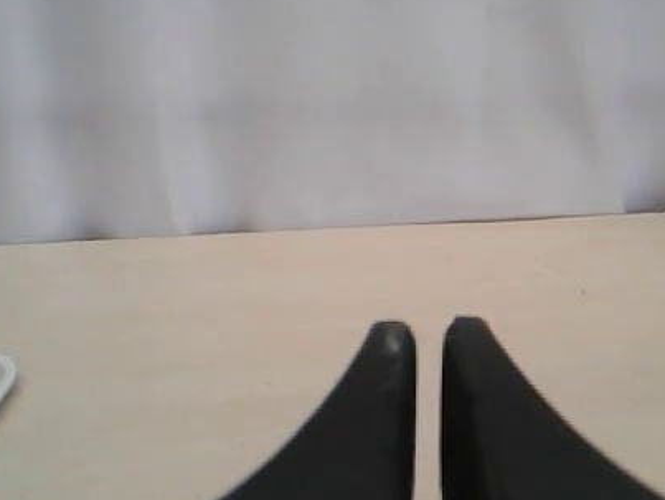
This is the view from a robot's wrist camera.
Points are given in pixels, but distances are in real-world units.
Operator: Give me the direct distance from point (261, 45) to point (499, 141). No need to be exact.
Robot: Approx. 22 cm
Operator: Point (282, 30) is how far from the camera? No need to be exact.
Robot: Approx. 64 cm
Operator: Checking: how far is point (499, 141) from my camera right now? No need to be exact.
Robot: Approx. 70 cm
